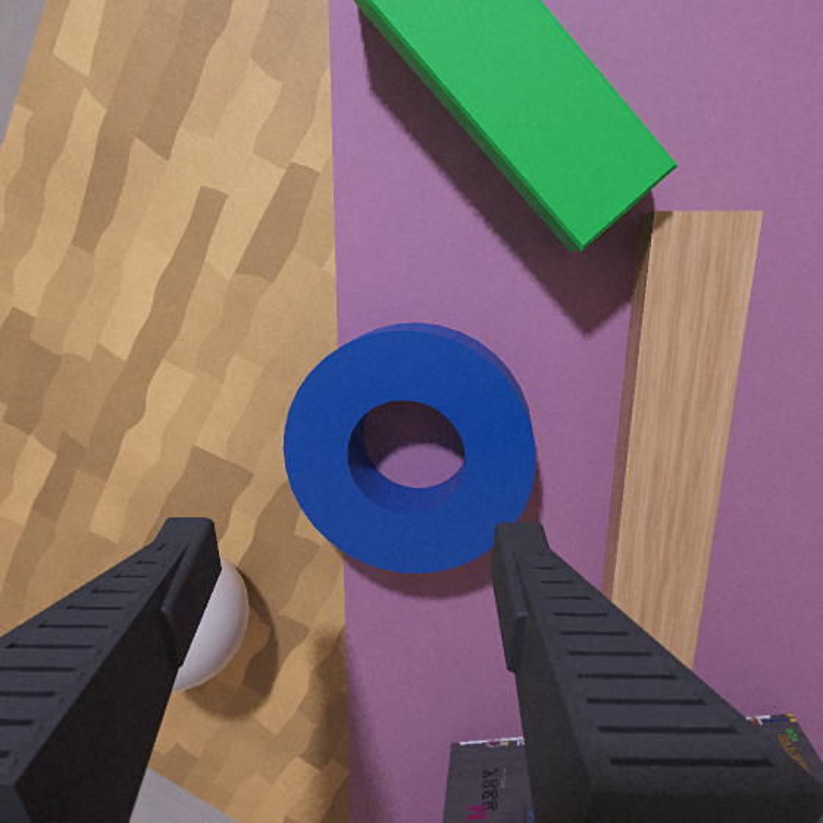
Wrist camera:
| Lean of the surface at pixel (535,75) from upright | 90 deg |
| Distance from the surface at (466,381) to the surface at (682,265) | 5.8 cm |
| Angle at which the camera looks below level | 73 deg |
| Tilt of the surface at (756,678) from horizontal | 0 deg |
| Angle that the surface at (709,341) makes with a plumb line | 90 deg |
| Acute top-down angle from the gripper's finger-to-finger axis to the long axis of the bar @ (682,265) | 90 deg |
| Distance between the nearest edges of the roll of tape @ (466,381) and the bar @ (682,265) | 2.3 cm |
